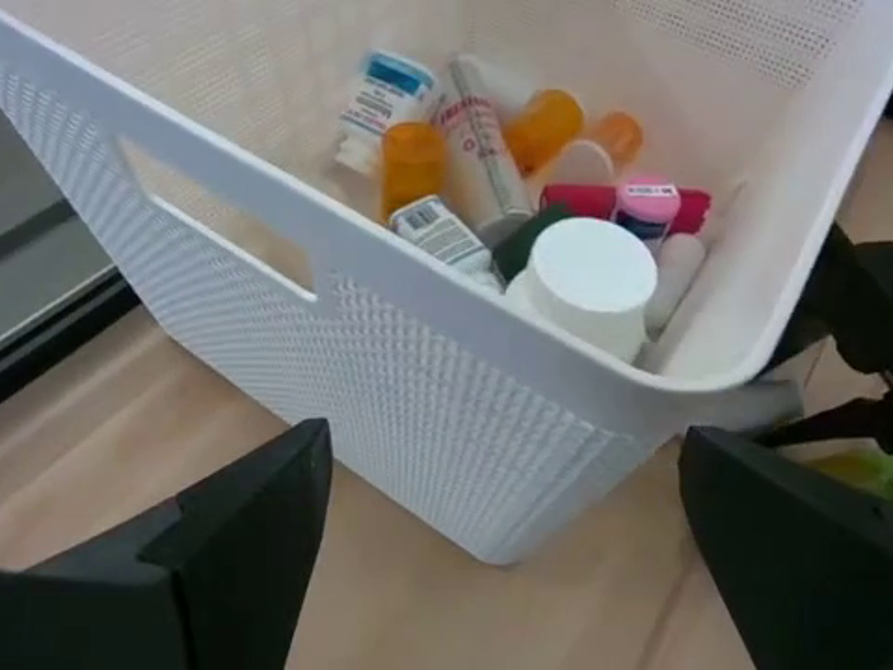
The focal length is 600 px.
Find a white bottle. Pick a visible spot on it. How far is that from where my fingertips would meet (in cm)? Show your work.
Where the fingertips would meet: at (507, 446), depth ≈ 11.0 cm
White bottle: at (395, 90), depth ≈ 40.3 cm
Ahead = object depth - fingertip depth = 40.3 - 11.0 = 29.3 cm
Right of the fingertips ≈ -4.8 cm
Down from the fingertips ≈ -18.8 cm
Total distance = sqrt(ahead^2 + right^2 + down^2) = sqrt(29.3^2 + (-4.8)^2 + (-18.8)^2) = 35.1 cm
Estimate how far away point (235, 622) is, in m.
0.069
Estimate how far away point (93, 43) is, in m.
0.252
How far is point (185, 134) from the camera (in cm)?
14.9
